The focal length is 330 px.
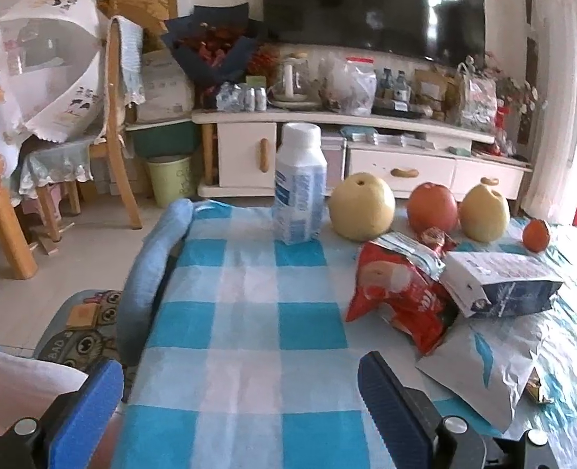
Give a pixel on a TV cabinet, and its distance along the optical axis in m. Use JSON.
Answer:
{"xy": [350, 158], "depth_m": 1.367}

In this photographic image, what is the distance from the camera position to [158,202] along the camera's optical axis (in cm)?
147.4

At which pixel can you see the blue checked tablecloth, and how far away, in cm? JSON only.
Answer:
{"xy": [244, 327], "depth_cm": 26.2}

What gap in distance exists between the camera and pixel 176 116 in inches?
51.38

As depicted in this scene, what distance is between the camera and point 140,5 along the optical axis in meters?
1.17

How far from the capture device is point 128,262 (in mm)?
1102

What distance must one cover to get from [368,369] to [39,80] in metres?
1.35

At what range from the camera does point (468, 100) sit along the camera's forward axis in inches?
51.89

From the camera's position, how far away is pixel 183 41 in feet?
3.75

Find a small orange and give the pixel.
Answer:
[535,235]

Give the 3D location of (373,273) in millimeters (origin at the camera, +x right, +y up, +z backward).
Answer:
(72, -31, -266)

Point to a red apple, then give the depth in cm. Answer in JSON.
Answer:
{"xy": [432, 208], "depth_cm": 39.2}

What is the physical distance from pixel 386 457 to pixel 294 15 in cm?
160.9

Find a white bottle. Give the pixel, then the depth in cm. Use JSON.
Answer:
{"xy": [300, 184], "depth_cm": 34.4}

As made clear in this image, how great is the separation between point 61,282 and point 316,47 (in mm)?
1505

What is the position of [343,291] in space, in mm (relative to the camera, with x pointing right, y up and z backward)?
(55, -54, -312)

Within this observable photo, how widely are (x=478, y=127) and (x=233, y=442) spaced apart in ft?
5.67

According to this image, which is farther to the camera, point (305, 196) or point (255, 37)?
point (255, 37)

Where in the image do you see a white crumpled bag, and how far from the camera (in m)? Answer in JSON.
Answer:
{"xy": [483, 364], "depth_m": 0.204}

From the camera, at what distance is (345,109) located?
1293 millimetres

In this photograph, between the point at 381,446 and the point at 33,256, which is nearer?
the point at 381,446

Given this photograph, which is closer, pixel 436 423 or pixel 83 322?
pixel 436 423

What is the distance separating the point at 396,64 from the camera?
1.44 metres
